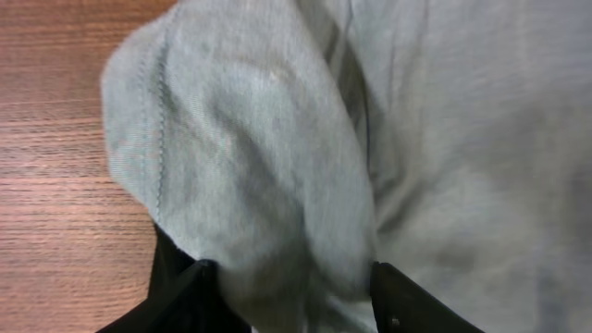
Pick the nearer of the point at (137,243) and the point at (339,222). Answer in a sentence. -> Looking at the point at (137,243) and the point at (339,222), the camera sits closer to the point at (339,222).
Let me check the distance from the point at (137,243) to the point at (542,135). I need it in cm. Answer in a sentence. -> The segment joining the point at (137,243) and the point at (542,135) has a length of 18.0 cm.
Estimate the real-world distance between the point at (67,237) and the point at (339,222). I need it in cm. Answer in a sentence. -> The segment joining the point at (67,237) and the point at (339,222) has a length of 12.2 cm.
